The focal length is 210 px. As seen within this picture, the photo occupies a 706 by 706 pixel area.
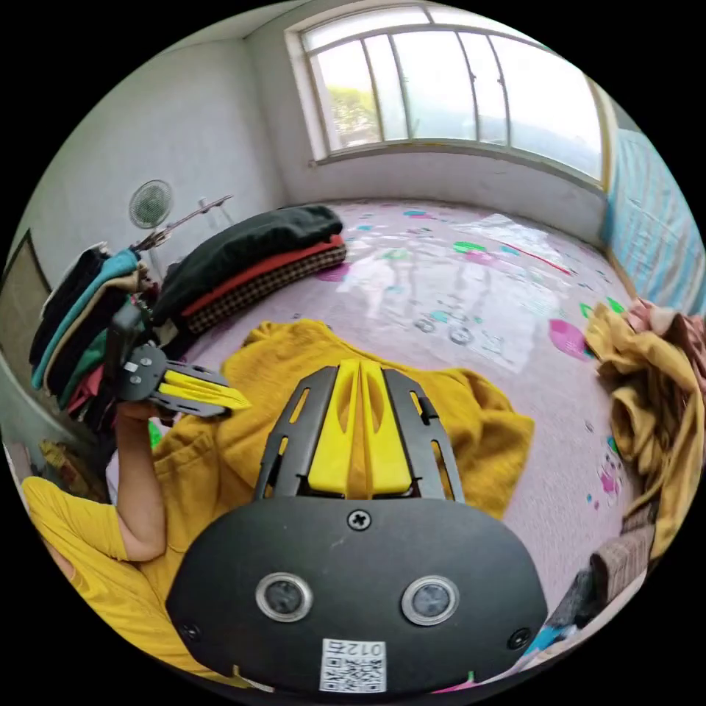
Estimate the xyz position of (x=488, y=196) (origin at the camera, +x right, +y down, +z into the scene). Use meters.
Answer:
(0.947, -1.130, 0.974)

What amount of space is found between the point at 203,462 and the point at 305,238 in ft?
1.78

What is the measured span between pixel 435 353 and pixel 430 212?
1095 millimetres

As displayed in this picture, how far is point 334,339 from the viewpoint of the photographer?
1.129 feet

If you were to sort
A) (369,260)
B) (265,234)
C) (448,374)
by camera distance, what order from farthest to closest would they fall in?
(369,260)
(265,234)
(448,374)

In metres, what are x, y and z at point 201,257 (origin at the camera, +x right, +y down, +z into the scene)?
(-0.414, -0.278, 0.433)

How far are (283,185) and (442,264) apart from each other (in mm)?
2184

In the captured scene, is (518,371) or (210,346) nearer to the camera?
(518,371)

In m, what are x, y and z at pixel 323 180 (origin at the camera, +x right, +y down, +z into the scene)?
(-0.275, -1.674, 1.492)

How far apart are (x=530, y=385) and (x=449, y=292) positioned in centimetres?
29.5

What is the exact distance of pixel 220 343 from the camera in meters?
0.47

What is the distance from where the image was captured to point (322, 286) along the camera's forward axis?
573 mm

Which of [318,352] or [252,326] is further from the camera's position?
[252,326]

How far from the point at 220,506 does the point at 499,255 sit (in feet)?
3.30

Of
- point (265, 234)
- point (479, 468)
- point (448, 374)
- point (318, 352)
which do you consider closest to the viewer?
point (479, 468)

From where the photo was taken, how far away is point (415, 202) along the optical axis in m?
1.21

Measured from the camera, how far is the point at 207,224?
1198 mm

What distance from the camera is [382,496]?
0.187ft

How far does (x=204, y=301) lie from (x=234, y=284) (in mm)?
102

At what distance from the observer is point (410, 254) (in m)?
0.63

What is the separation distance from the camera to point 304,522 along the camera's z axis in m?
0.04

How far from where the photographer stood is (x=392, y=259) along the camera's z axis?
24.54 inches

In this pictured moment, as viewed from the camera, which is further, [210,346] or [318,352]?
[210,346]
